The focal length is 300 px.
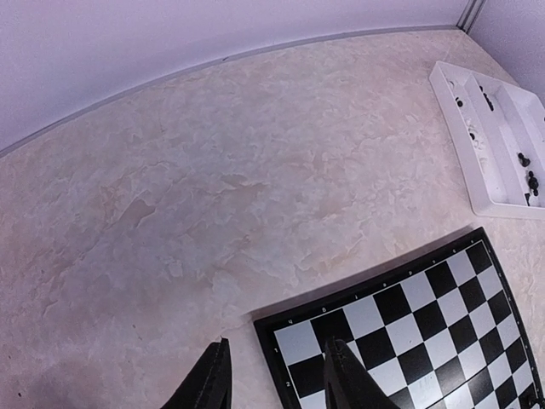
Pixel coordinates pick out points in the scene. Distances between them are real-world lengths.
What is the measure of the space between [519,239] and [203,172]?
1.371ft

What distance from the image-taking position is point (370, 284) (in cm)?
26.5

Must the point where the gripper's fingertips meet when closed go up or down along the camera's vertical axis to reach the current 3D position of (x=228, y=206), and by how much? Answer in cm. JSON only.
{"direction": "up", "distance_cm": 4.9}

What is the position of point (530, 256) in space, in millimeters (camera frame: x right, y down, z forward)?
(348, 69, 300)

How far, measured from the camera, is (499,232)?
0.314 m

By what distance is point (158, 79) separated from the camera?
41.5 cm

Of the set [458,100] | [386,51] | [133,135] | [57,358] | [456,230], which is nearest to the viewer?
[57,358]

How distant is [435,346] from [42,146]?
54.3 centimetres

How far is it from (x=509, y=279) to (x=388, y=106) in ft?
0.942

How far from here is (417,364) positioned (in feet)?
0.756

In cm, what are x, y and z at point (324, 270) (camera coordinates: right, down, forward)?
(5.0, 6.4, 28.6)

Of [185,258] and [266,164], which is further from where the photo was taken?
[266,164]

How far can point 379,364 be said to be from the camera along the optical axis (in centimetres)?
23.1

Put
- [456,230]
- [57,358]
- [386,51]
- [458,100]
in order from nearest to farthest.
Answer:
[57,358] → [456,230] → [458,100] → [386,51]

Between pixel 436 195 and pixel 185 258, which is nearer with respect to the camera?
pixel 185 258

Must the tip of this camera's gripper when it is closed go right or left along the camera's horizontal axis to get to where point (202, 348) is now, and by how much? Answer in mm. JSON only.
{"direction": "left", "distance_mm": 66}

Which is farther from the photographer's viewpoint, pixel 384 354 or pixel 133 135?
pixel 133 135

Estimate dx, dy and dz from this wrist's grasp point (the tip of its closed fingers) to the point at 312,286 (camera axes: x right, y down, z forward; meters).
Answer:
(0.036, 0.027, 0.184)

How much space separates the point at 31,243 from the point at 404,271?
41.9cm

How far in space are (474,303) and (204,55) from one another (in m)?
0.501

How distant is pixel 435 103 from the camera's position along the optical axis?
1.340 feet

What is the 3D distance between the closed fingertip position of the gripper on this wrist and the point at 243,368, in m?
0.177

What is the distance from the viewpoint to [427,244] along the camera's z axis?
30.3 centimetres

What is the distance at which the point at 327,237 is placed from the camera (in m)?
0.302

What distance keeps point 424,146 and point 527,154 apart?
0.216 metres

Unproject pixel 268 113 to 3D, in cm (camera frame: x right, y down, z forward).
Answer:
(-0.6, -11.6, 37.2)

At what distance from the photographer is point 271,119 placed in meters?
0.368
